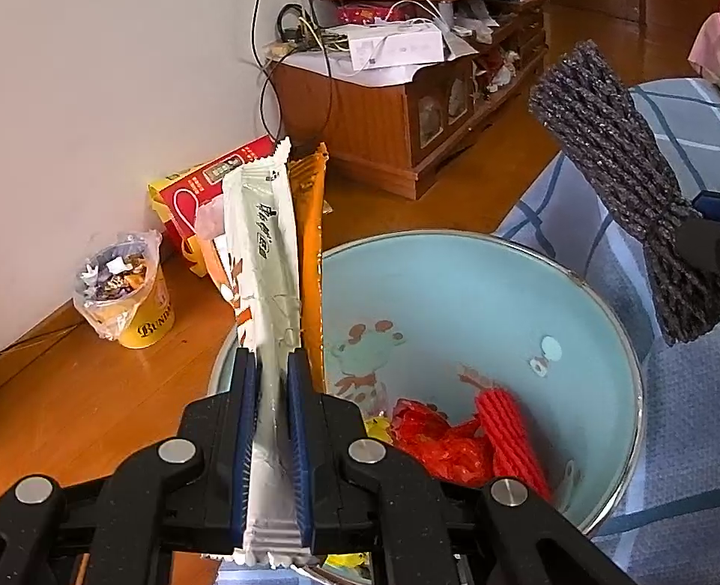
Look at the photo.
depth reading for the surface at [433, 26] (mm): 1044
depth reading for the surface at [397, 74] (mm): 1071
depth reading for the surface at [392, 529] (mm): 63
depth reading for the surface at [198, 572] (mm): 668
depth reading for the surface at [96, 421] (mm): 880
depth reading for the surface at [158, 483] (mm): 66
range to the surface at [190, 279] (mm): 1171
